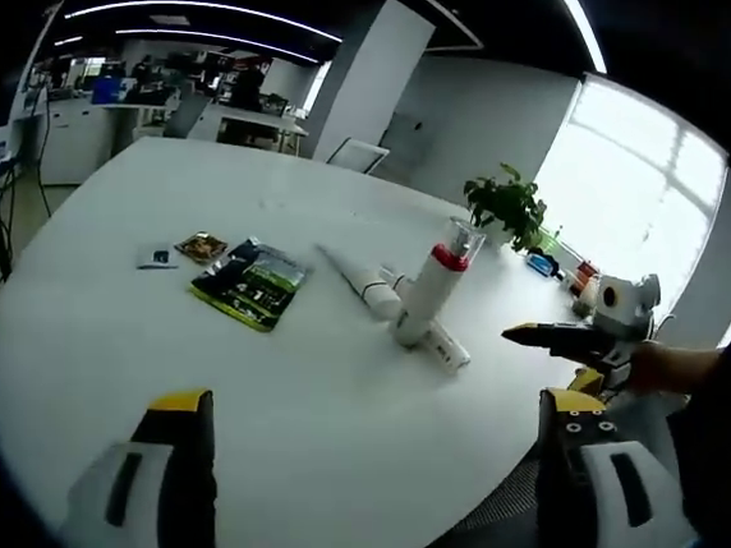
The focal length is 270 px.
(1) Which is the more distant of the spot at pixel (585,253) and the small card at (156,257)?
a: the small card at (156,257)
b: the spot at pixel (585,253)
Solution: b
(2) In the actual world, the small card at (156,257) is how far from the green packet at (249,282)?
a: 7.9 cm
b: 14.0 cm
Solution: b
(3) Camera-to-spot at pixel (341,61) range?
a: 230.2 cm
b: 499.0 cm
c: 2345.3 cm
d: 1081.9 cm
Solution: a
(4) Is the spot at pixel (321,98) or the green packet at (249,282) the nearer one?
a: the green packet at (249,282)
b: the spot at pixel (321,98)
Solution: a
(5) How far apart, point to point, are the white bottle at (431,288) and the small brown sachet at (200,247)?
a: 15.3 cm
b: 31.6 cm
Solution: b
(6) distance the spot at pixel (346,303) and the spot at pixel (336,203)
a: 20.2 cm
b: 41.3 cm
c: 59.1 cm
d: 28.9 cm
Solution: b
